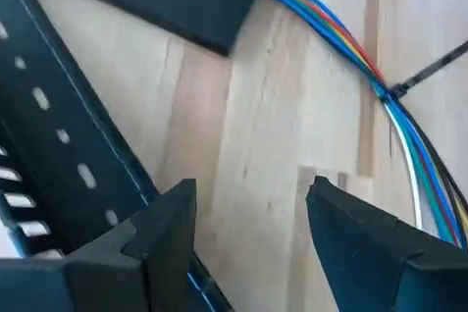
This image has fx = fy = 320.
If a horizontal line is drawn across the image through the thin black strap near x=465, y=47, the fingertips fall below it.
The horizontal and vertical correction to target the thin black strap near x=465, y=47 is 5.8in to the right and 1.6in up.
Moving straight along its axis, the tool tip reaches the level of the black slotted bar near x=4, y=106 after 2.6in.
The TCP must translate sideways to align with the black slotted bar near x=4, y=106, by 5.0in to the left.
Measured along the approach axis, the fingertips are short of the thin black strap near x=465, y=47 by 4.6in.
